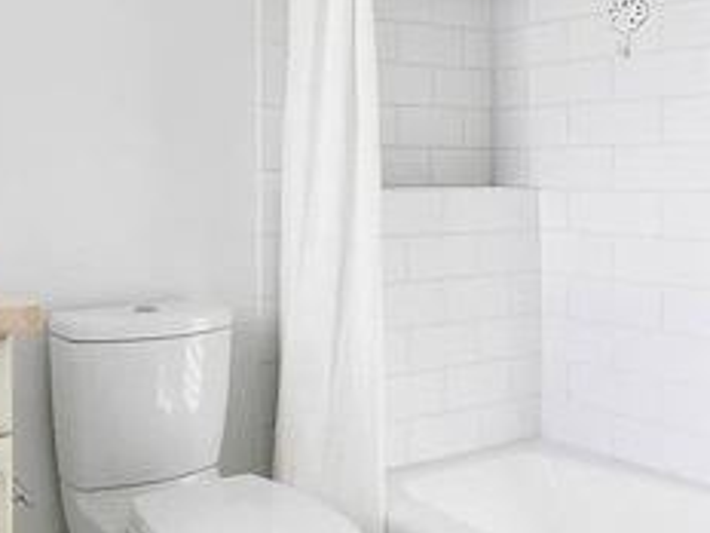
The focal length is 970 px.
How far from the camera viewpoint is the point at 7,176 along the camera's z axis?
195 centimetres

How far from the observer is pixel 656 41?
2.61m

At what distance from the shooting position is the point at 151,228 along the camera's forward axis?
87.0 inches

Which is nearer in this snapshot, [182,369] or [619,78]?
[182,369]

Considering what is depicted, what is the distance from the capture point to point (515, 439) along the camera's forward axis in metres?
2.89

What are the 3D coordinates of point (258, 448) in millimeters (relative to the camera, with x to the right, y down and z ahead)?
(-253, 447, 2468)

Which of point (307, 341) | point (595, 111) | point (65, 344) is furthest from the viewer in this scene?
point (595, 111)

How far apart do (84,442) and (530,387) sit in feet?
4.62

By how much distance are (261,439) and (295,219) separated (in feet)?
1.86

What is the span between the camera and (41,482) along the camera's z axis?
81.1 inches

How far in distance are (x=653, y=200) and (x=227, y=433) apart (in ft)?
4.02

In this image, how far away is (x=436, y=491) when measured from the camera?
2.53 m

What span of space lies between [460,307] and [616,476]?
543 millimetres

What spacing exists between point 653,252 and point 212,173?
1.14 meters

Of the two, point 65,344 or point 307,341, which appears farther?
point 307,341

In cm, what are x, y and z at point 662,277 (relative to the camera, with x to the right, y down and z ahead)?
(74, 1, 265)

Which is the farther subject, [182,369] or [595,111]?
[595,111]

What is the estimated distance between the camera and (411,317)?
2609 mm

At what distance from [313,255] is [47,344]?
0.64m

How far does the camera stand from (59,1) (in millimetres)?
1993

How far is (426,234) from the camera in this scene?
2.62m

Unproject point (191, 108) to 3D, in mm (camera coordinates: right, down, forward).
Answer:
(-391, -374, 2250)

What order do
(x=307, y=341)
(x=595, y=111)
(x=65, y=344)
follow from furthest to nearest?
1. (x=595, y=111)
2. (x=307, y=341)
3. (x=65, y=344)
